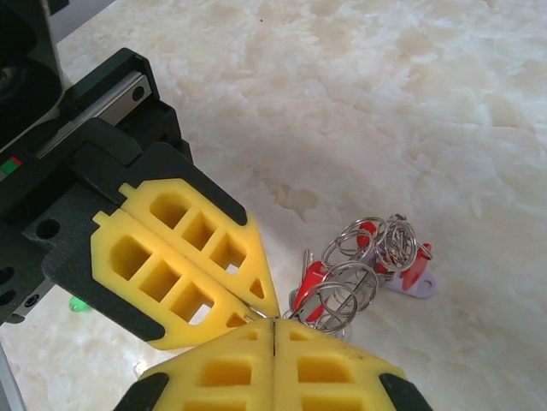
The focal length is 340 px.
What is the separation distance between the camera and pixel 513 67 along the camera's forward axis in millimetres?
315

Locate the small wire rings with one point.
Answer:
(359,235)

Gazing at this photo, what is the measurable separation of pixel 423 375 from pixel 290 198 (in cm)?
16.9

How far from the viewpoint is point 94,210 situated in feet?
0.322

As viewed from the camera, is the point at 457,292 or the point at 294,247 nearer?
the point at 457,292

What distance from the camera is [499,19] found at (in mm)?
347

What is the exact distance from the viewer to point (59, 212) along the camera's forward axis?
3.80 inches

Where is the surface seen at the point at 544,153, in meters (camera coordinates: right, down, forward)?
(0.219, -0.045, 0.269)

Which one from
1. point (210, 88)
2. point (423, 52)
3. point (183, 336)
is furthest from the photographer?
point (210, 88)

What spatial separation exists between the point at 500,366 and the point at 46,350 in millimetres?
351

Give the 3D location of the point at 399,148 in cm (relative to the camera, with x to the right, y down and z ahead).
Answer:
(11.3, -5.5, 30.2)

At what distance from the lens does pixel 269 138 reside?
1.125 feet

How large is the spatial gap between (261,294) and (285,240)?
0.175m

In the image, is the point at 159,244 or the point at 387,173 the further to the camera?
the point at 387,173

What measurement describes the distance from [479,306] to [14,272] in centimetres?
26.0

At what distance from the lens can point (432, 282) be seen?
243 millimetres

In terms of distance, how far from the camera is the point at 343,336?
0.239 metres

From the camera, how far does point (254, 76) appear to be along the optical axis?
15.43 inches
